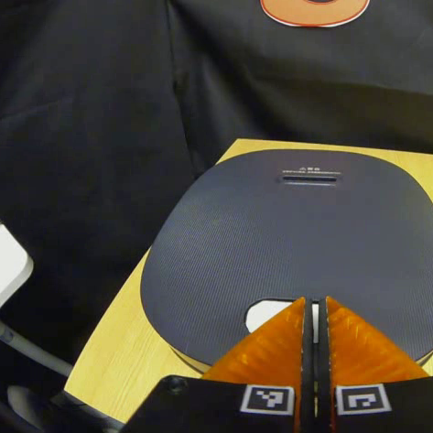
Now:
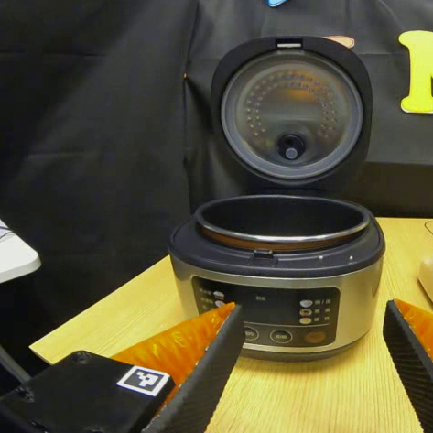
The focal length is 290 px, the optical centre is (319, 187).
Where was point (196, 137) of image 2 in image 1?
[185, 59]
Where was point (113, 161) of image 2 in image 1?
[92, 105]
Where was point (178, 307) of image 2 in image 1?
hidden
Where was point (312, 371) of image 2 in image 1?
hidden
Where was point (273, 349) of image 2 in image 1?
hidden
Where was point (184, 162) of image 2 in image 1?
[175, 89]
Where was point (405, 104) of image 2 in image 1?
out of view
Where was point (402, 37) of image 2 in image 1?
out of view
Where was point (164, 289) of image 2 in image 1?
hidden
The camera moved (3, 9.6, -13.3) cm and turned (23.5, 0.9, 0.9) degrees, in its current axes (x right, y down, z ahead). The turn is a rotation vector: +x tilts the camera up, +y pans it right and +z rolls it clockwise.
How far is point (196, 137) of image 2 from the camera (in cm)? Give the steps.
In image 1: (185, 59)
Lens distortion: too large to triangulate
Depth by eye ≈ 91.7 cm
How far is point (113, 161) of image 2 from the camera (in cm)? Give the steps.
In image 1: (92, 105)
Lens distortion: too large to triangulate
Depth by eye ≈ 73.6 cm
